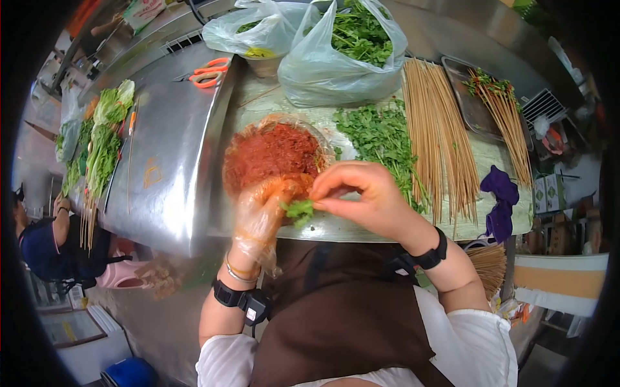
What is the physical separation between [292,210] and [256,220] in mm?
45

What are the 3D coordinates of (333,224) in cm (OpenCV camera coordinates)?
(3.9, 5.7, 38.9)

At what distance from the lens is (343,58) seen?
291mm

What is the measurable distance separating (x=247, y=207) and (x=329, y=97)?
300mm

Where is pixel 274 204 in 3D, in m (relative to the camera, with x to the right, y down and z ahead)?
(-0.048, 0.010, 0.235)

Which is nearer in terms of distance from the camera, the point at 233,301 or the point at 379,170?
the point at 379,170

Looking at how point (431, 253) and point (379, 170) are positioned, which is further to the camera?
point (431, 253)

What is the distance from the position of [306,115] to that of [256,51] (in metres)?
0.19

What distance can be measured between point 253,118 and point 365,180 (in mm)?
362

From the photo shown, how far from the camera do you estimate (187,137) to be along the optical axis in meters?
0.32

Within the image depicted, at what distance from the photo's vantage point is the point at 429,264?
234 mm

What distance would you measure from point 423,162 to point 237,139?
400 millimetres

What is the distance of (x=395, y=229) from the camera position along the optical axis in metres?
0.21

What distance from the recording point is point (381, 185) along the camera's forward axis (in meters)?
0.20

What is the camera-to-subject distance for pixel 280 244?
52.9 centimetres

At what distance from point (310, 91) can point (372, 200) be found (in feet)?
0.96

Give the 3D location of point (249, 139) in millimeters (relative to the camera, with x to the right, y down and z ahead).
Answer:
(-128, -113, 368)

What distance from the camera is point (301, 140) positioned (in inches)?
14.58

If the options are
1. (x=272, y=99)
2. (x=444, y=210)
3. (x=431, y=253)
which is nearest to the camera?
(x=431, y=253)

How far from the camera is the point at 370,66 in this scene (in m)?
0.29

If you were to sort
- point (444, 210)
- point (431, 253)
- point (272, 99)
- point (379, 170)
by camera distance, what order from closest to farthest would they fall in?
point (379, 170)
point (431, 253)
point (444, 210)
point (272, 99)

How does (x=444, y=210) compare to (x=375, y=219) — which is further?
(x=444, y=210)

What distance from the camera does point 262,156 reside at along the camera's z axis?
35.7cm
